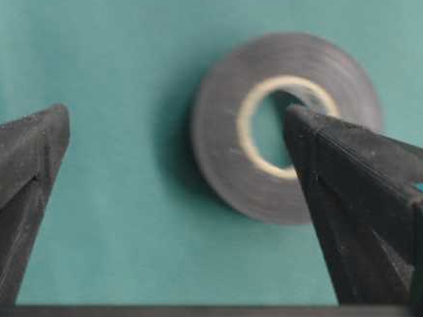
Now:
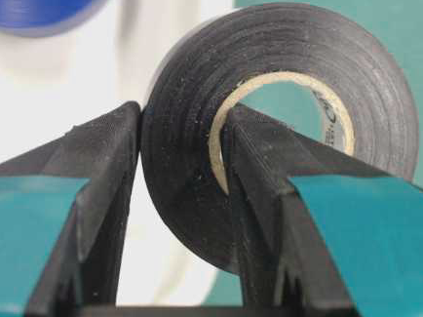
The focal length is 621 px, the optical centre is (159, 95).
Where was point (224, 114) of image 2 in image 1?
moved
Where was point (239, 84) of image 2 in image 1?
moved
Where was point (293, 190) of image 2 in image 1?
on the gripper
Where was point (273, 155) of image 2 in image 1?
on the gripper
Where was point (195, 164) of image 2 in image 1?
moved
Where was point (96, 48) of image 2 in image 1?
out of view
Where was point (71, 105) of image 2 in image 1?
out of view
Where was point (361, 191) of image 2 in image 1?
on the gripper
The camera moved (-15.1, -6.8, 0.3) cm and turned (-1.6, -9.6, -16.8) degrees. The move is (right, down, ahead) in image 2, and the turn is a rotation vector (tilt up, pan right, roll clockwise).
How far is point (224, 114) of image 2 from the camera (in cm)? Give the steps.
In image 1: it moved, so can't triangulate
Estimated depth ≈ 13.8 cm
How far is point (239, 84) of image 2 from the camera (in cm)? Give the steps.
In image 1: it moved, so can't triangulate
Estimated depth ≈ 13.7 cm
